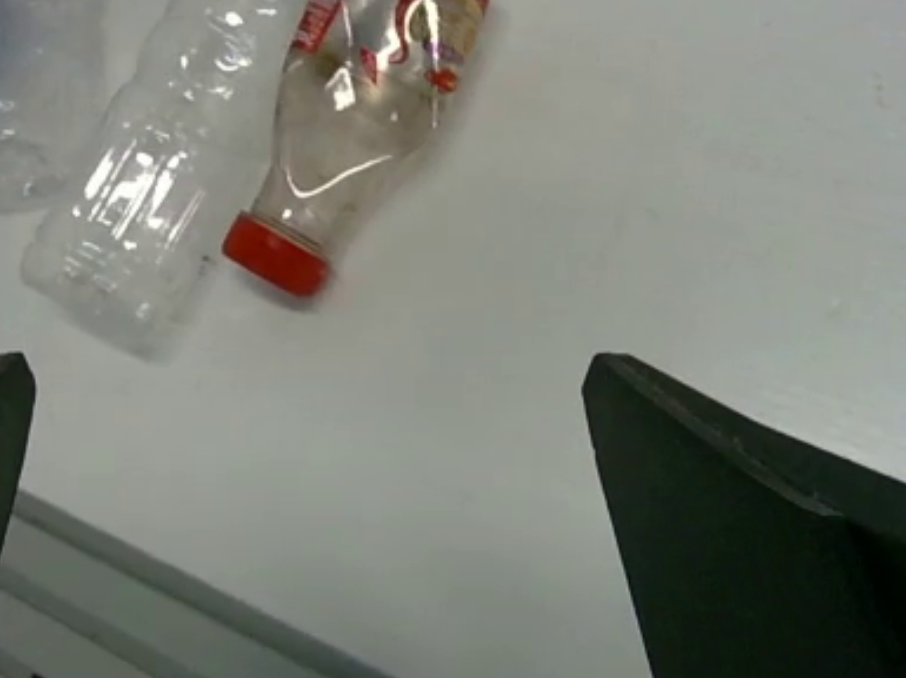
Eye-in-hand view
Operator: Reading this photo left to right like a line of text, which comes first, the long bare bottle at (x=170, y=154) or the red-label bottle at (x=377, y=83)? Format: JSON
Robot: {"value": "the long bare bottle"}
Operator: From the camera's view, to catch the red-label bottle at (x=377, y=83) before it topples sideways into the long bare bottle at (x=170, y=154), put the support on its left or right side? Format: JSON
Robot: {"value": "left"}
